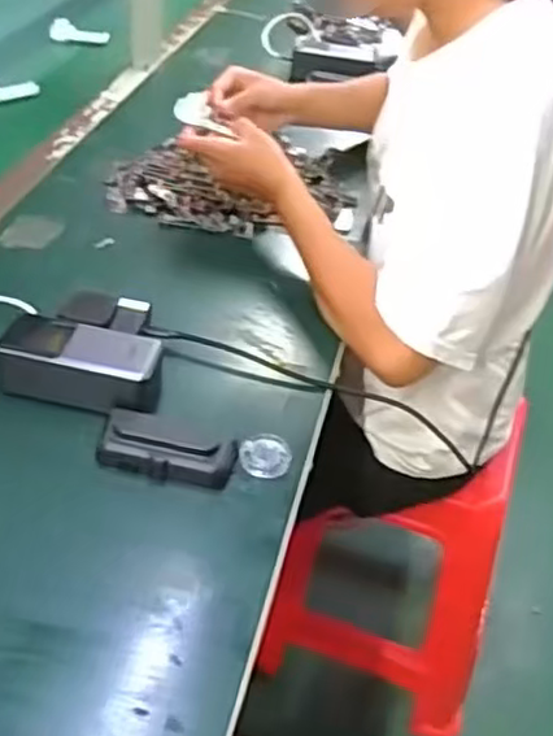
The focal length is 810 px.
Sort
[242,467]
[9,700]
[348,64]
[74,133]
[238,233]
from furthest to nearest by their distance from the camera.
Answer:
[348,64]
[74,133]
[238,233]
[242,467]
[9,700]

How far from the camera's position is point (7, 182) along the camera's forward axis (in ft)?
3.051

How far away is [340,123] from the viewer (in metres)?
0.985

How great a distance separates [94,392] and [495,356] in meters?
0.445

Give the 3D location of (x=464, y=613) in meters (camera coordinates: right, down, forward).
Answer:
(0.248, 0.324, 1.089)

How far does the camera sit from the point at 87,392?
66.7cm

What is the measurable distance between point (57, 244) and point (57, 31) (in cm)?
59.1

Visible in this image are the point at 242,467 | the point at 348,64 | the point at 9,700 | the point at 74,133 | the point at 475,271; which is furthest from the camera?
the point at 348,64

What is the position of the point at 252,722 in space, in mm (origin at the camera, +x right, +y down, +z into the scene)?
(-37, 543, 1269)

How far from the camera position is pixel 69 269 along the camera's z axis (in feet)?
2.692

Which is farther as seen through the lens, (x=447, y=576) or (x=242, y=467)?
(x=447, y=576)

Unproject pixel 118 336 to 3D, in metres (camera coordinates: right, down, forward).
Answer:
(-0.133, -0.027, 0.684)

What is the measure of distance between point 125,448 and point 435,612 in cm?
62.5

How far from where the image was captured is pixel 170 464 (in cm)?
62.3

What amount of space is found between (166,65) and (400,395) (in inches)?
26.74

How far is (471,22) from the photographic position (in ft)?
2.416

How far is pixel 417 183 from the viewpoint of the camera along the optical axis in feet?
2.583

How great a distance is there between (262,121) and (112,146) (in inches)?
8.30

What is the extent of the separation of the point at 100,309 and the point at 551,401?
200.9 centimetres

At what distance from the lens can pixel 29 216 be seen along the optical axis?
87.9cm

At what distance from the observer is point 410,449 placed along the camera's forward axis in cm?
91.1

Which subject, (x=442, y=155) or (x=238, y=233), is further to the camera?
(x=238, y=233)

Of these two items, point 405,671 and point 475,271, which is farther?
point 405,671
